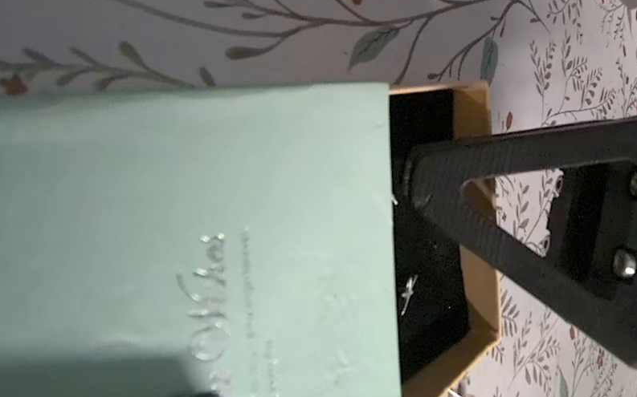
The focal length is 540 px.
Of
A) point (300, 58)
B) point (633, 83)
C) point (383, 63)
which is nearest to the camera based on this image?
point (300, 58)

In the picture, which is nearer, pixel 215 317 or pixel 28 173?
pixel 28 173

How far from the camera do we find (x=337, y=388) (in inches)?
5.31

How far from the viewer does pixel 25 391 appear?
0.309ft

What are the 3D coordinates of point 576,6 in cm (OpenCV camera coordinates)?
(16.2, -11.4, 30.7)

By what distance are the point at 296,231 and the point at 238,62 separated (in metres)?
0.052

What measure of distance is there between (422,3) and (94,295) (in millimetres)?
149

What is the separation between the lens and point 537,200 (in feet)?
0.919

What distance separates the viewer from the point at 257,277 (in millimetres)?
117

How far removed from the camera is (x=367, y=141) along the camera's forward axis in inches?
5.29

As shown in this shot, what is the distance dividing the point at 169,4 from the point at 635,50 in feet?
1.348

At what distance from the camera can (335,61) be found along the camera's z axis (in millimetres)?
174

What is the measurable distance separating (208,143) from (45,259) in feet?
0.092

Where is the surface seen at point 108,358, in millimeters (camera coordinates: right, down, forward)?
(-30, 22, 101)

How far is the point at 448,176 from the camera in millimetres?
141

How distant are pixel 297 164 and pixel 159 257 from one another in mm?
31

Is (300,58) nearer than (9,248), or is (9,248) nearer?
(9,248)

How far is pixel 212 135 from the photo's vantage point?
108 mm

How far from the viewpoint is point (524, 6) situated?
0.852 ft

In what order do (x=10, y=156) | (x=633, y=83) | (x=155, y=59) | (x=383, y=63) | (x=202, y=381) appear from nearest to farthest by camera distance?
(x=10, y=156), (x=202, y=381), (x=155, y=59), (x=383, y=63), (x=633, y=83)

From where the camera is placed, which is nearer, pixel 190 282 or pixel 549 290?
pixel 190 282

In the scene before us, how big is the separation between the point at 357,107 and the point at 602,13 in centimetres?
30.2

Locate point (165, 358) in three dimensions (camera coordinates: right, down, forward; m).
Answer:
(-0.023, 0.024, 0.107)
